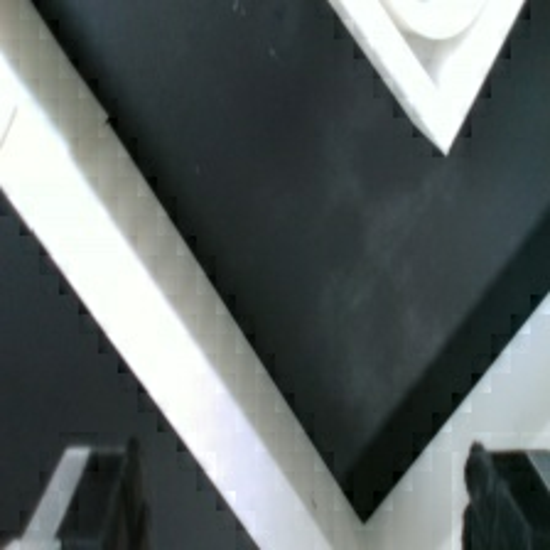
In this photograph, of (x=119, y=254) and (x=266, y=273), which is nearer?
(x=119, y=254)

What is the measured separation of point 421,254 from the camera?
0.152m

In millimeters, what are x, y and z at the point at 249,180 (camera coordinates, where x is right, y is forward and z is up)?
(-11, 146, 19)

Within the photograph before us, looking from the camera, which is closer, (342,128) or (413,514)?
(342,128)

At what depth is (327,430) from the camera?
169mm

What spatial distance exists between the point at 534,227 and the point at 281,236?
0.098 metres

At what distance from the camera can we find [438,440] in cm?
16.8

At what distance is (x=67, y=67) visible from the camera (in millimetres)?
134

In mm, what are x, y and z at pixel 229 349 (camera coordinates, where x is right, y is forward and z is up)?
(-18, 145, -17)

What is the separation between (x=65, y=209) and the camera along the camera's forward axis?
0.119m

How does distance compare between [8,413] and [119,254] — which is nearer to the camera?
[119,254]

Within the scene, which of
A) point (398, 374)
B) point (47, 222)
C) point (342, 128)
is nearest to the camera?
point (47, 222)

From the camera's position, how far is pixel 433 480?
0.163 metres

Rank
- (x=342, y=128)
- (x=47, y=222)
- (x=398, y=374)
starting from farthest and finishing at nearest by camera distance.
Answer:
(x=398, y=374), (x=342, y=128), (x=47, y=222)

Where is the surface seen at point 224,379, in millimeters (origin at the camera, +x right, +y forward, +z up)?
(-19, 134, -21)

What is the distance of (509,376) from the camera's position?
154 mm

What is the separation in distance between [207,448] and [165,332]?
1.12 inches

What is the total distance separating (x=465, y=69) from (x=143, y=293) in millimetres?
103

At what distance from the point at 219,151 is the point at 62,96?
0.051 meters

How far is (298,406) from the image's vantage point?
6.55 inches

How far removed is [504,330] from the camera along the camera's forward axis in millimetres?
159

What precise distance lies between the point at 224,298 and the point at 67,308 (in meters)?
0.064

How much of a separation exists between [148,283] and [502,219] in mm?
131
